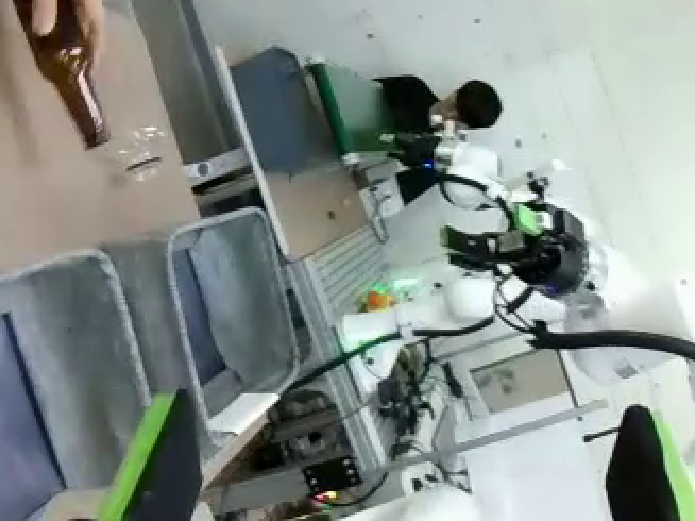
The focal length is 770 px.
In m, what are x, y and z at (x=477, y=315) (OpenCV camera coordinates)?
(0.320, 0.137, 1.884)

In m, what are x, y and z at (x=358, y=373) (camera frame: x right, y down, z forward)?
(0.027, 0.293, 1.990)

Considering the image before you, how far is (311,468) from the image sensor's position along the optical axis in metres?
1.971

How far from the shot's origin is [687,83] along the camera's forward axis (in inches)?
123.97

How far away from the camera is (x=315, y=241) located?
6.912 ft

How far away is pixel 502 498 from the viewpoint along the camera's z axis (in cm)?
197.6

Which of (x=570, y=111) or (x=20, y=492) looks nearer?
(x=20, y=492)

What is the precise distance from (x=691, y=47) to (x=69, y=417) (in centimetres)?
325.1

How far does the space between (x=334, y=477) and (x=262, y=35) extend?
7.409 feet

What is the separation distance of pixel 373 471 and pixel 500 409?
89.1 centimetres

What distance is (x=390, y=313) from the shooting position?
2009 mm

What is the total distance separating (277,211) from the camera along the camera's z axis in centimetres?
190.7

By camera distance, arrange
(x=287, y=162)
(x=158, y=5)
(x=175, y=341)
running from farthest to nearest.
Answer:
(x=158, y=5), (x=287, y=162), (x=175, y=341)

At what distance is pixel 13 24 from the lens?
73.4cm

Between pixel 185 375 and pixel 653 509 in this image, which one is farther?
pixel 185 375

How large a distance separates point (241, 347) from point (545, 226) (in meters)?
0.428

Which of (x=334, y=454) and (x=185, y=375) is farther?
(x=334, y=454)

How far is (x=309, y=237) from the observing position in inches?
81.34

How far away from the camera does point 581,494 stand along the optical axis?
6.363 ft

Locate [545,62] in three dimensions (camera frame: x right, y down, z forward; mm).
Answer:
(876, -872, 3261)

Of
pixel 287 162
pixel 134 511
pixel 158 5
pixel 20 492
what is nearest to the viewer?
pixel 134 511

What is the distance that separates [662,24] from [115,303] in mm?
3177

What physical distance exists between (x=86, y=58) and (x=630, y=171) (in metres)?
3.011
